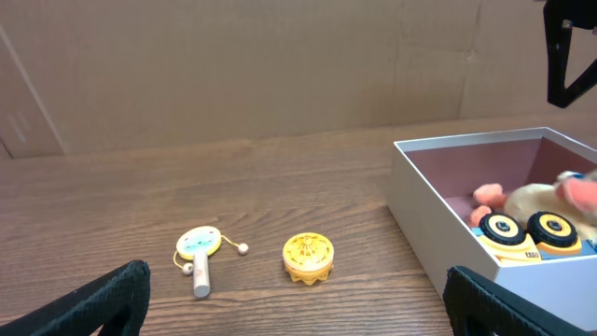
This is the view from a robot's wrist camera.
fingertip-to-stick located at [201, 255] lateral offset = Left: 4 inches.
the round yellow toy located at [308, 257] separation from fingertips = 8 inches.
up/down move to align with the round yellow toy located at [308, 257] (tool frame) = Down: 5 inches.
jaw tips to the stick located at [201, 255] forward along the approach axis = 7 inches.
